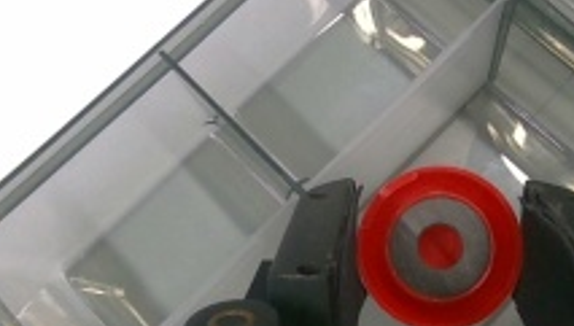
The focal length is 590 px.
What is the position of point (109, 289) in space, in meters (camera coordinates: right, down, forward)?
(-0.048, 0.035, 0.169)

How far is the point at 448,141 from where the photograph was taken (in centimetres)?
16.0

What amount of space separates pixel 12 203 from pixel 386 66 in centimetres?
10.1

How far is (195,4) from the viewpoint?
193mm

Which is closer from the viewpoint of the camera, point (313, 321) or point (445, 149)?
point (313, 321)

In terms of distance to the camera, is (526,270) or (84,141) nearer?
(526,270)

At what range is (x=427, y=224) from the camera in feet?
0.283

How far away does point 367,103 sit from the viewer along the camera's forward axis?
0.557 ft

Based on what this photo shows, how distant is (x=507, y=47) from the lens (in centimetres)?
16.2

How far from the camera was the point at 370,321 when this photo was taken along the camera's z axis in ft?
0.493

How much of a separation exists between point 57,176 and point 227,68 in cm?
4.7

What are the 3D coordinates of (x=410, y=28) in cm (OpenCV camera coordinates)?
(3.7, -4.0, 17.4)

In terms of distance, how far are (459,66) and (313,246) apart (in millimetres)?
73

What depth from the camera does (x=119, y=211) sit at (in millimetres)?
173

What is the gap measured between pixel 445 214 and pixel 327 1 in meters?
0.113

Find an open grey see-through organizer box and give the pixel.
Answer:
[227,146]

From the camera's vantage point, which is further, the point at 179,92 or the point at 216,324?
the point at 179,92

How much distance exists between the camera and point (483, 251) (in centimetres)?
8.4
